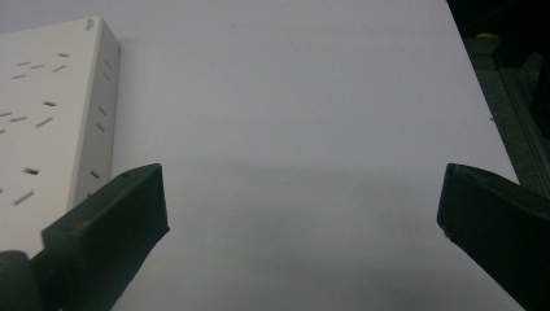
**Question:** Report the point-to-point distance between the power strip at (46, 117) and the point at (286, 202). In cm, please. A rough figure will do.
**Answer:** roughly 13 cm

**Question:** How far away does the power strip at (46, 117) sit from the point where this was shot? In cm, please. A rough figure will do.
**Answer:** roughly 15 cm

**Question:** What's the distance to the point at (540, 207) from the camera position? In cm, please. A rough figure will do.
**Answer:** roughly 6 cm

